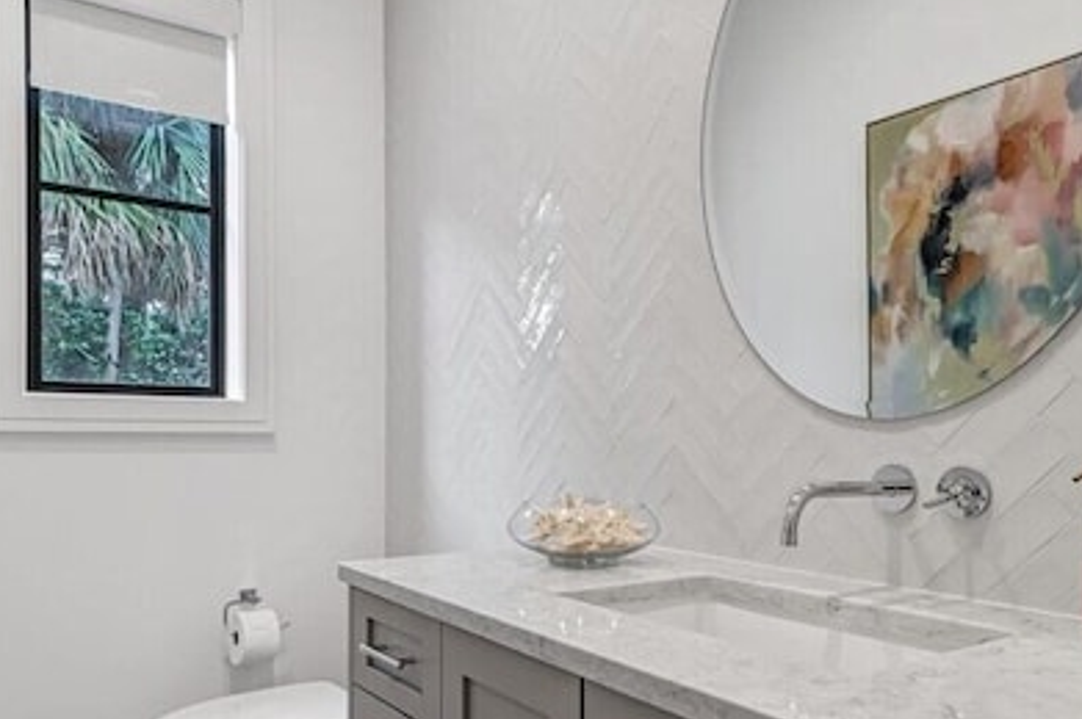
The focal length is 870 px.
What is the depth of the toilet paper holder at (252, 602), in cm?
245.1
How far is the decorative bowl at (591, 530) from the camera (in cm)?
146.3
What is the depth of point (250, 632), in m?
2.342
